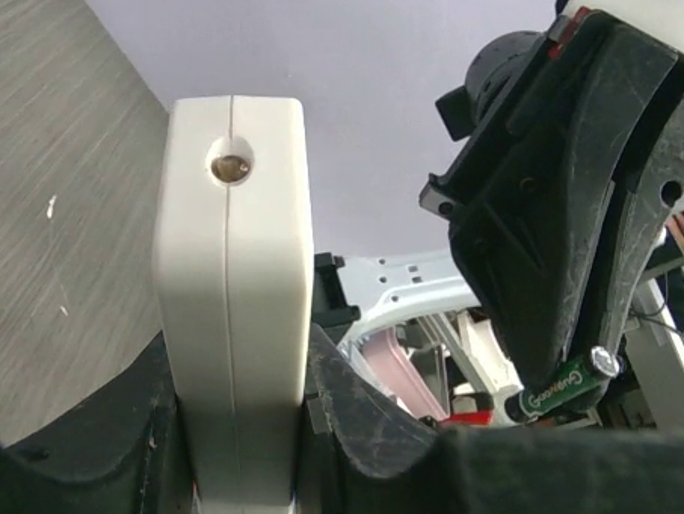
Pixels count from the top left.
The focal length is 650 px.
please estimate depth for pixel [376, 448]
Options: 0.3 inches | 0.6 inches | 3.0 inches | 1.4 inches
3.0 inches
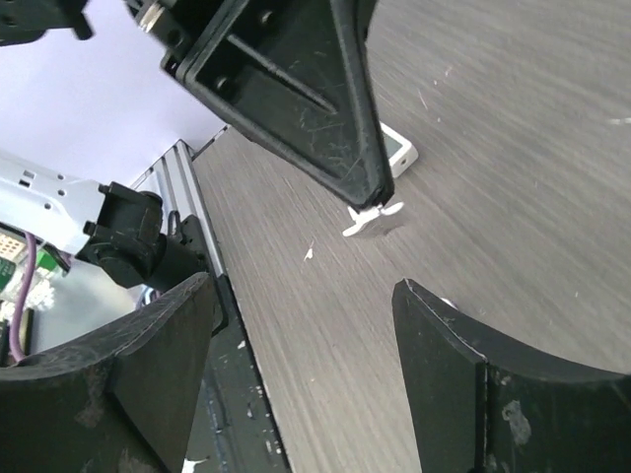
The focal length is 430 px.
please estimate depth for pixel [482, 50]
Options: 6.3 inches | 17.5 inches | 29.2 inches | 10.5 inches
17.5 inches
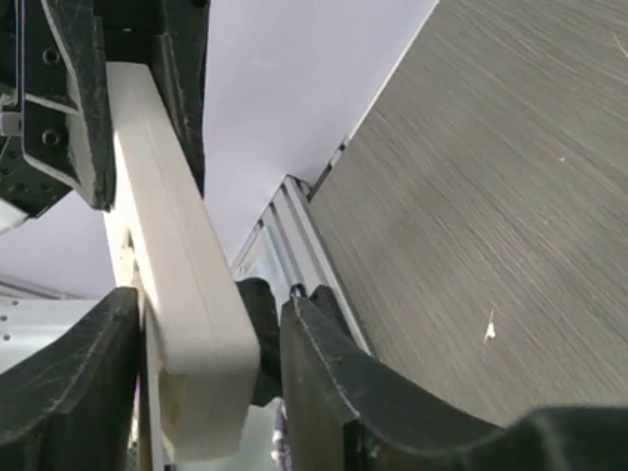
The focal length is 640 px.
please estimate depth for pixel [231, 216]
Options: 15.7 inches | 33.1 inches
33.1 inches
